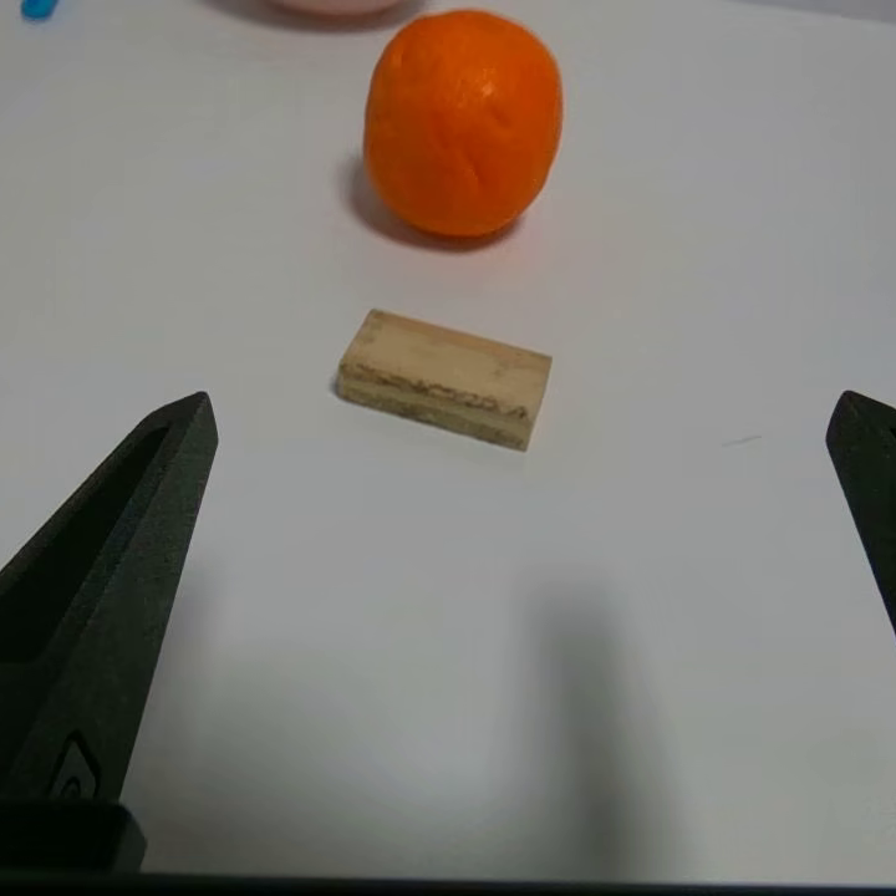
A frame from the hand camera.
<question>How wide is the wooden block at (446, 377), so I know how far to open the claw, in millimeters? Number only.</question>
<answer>32</answer>
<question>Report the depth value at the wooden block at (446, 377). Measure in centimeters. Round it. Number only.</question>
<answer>25</answer>
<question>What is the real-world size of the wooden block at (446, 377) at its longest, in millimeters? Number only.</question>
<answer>63</answer>
